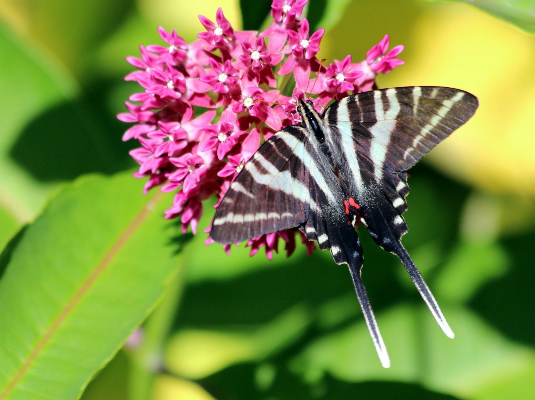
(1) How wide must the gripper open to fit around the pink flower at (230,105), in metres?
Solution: about 0.069 meters
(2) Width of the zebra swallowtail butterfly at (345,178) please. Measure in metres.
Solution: about 0.070 meters
